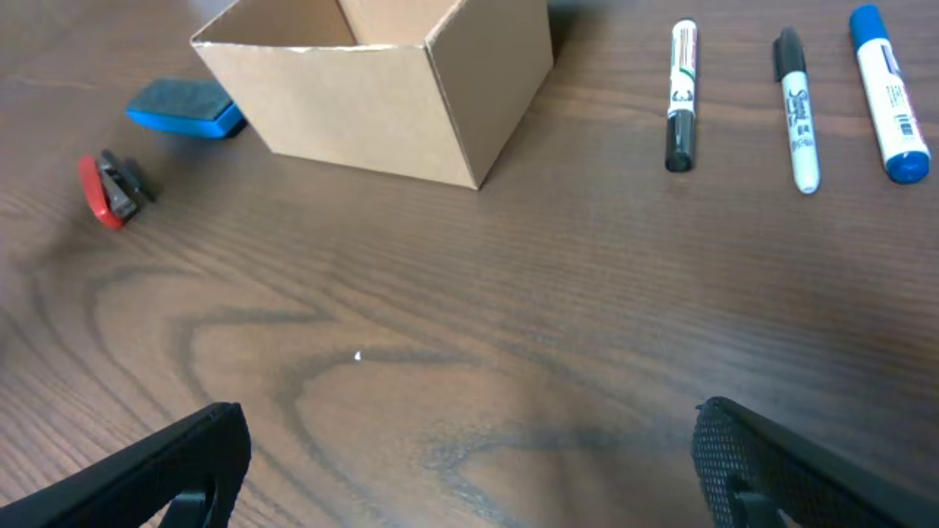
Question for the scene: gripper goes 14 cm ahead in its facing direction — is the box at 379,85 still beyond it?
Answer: yes
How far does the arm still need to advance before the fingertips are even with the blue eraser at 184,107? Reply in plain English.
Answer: 37.0 cm in the pointing direction.
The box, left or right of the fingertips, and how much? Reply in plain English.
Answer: From here, 4.6 cm left.
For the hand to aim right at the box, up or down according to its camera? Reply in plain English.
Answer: Looks like up.
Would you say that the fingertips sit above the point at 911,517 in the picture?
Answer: Yes.
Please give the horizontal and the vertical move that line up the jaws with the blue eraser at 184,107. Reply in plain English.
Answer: 25.5 cm left and 2.1 cm up in the end effector's frame.
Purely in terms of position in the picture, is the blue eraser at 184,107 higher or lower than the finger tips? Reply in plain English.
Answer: The blue eraser at 184,107 is higher in the picture.
